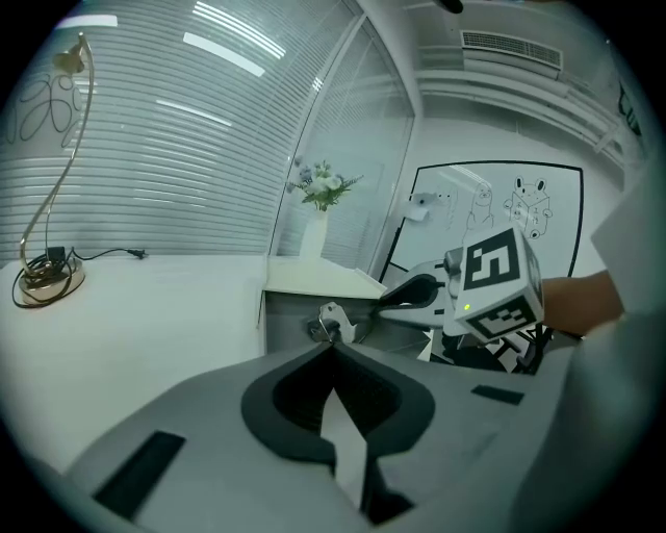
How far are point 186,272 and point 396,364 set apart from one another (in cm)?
44.2

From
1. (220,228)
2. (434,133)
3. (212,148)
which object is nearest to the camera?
(212,148)

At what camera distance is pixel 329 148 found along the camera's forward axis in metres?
0.623

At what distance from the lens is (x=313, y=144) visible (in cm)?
55.8

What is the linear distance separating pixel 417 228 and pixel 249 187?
1152 millimetres

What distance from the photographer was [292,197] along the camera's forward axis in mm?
587

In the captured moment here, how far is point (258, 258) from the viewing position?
0.540 meters

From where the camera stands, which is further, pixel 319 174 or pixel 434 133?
pixel 434 133

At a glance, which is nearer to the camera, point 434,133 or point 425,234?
point 425,234

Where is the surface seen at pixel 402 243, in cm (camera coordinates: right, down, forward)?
(58.6, -18.9, 124.6)

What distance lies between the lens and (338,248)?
0.977 m

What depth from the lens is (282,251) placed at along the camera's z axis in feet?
2.139

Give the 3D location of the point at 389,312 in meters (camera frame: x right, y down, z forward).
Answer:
(0.079, 0.065, 0.204)

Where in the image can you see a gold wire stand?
[48, 275]

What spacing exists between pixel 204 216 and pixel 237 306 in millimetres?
337

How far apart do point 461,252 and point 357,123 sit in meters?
0.933

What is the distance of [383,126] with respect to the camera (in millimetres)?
855

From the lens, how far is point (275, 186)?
0.531m
